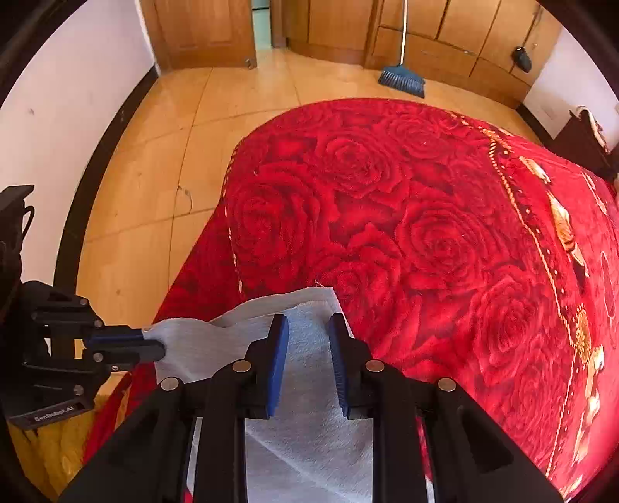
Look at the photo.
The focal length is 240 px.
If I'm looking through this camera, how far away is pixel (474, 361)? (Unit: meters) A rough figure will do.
0.12 meters

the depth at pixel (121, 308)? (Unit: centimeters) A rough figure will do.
56 centimeters

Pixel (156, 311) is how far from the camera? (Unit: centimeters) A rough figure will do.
57 centimeters

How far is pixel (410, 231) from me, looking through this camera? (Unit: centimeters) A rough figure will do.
15 centimeters

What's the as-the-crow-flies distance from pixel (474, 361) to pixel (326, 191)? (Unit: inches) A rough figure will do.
6 inches

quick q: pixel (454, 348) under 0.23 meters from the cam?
Yep

